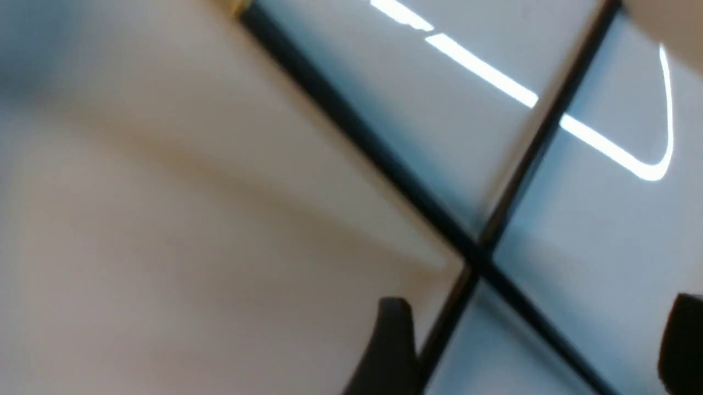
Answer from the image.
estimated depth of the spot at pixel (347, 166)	14 cm
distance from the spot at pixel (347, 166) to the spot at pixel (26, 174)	8 cm
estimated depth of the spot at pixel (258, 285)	14 cm
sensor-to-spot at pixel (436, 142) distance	14 cm
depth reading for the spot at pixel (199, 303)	14 cm
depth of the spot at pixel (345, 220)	14 cm
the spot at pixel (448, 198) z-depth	14 cm
